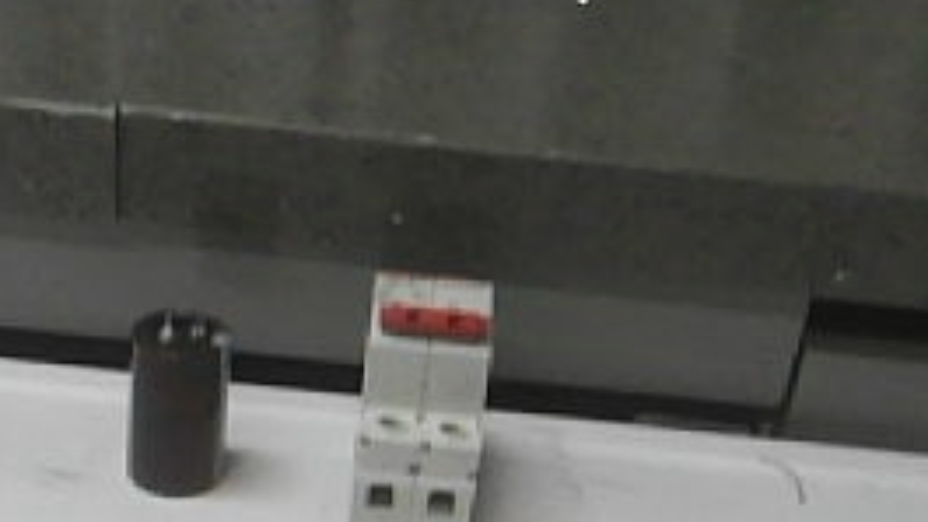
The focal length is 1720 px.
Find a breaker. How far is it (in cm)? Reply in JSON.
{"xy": [421, 418], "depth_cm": 49.3}
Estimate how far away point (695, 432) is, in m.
0.58
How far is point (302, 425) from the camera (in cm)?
57.0
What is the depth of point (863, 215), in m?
0.53
